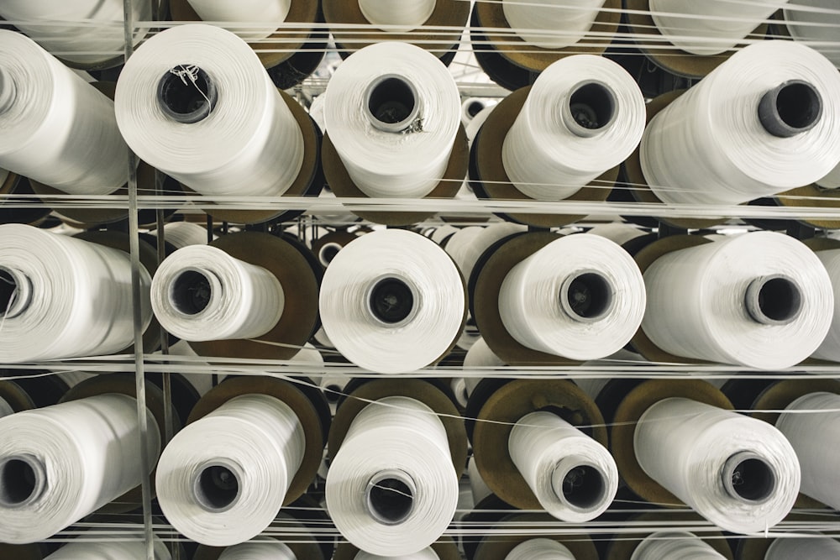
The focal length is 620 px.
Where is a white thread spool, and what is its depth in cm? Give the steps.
Pixel: (739, 300)
Edges: (648, 304), (833, 299)
Apparent size = sqrt((833 - 648)^2 + (304 - 299)^2) = 185 px
True size ≈ 15.5 cm
Depth = focal length * true size / apparent size = 620 * 15.5 / 185 = 51.9 cm
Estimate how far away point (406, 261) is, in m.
0.50
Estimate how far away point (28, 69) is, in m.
0.50
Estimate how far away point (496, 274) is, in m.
0.62
